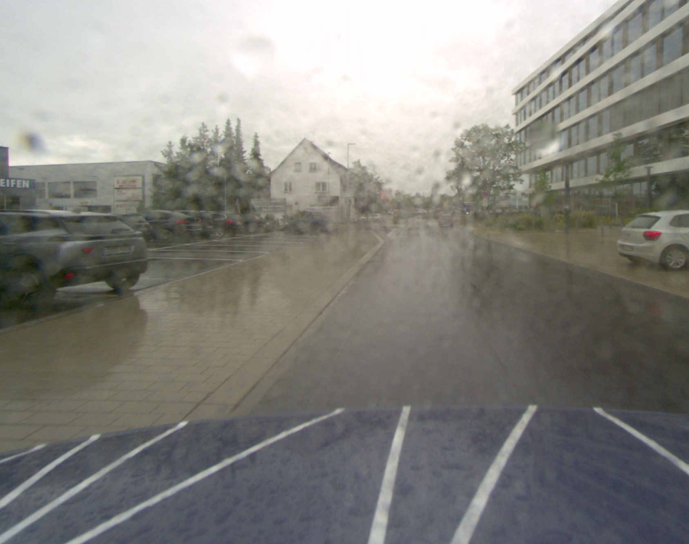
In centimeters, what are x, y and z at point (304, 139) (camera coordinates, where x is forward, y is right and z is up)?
(5052, -513, 1820)

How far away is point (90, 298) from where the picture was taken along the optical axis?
8.32 metres

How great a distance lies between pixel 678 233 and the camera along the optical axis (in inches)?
292

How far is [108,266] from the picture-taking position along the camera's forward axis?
7226mm

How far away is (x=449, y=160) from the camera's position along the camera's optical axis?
165ft

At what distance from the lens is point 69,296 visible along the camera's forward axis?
22.3 ft

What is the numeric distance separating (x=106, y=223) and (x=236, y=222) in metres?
17.5

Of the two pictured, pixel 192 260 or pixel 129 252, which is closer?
pixel 129 252

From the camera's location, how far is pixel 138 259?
25.7 feet

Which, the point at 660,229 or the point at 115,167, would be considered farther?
the point at 115,167

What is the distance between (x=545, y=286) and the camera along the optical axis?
7727mm

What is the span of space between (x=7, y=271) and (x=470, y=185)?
47.8 metres

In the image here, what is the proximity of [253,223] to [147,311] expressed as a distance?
23.0 m

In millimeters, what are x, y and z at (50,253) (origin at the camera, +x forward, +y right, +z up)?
(6622, -4412, 354)

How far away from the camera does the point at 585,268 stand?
31.5 ft

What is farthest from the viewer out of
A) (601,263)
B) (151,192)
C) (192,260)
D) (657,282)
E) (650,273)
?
(151,192)

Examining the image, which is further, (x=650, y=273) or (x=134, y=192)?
(x=134, y=192)

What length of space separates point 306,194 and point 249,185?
10.2 meters

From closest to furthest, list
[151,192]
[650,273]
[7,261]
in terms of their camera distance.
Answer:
1. [7,261]
2. [650,273]
3. [151,192]

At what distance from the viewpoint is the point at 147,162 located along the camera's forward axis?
2683 inches

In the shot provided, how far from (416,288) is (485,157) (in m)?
46.2

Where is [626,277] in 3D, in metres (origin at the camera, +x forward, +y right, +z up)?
(8.09, 6.82, -0.18)

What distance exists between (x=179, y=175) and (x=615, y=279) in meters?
61.1
